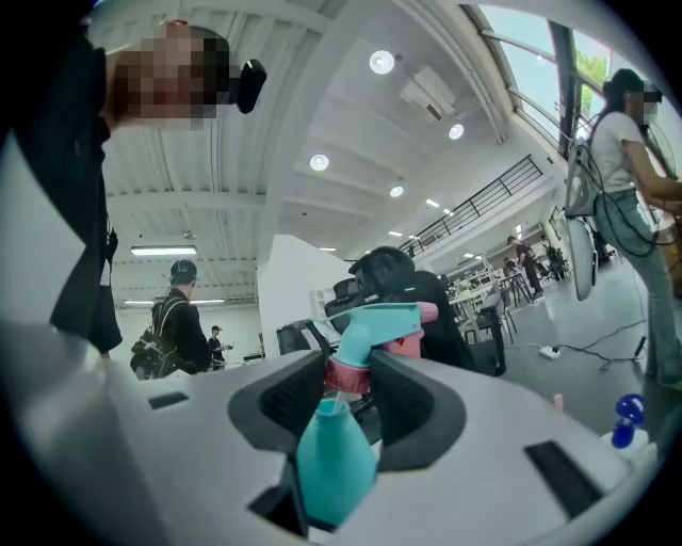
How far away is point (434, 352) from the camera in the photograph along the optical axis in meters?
0.60

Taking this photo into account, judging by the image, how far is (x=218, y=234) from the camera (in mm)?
2279

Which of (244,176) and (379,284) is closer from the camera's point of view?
(379,284)

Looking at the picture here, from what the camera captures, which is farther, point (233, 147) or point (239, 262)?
point (239, 262)

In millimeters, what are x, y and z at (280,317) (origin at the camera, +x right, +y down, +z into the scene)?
(-1350, 932, 3081)

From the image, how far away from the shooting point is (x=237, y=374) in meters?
0.06

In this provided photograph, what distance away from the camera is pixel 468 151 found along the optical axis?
11.859ft

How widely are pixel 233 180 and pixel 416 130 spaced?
15.071 feet

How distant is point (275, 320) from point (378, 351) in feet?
10.95

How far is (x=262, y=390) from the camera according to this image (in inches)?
2.17

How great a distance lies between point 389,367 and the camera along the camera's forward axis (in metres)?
0.09

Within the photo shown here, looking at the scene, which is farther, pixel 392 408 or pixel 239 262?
pixel 239 262

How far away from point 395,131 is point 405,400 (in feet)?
16.71

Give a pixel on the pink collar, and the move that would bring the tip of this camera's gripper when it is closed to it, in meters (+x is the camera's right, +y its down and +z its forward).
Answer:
(347, 374), offset (0.008, 0.019, -0.006)

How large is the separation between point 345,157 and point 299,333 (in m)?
4.35

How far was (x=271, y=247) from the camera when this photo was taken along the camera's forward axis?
8.747 ft

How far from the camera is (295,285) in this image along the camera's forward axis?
3.60m

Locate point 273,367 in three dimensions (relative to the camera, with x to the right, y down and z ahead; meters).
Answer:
(-0.039, 0.051, 0.074)
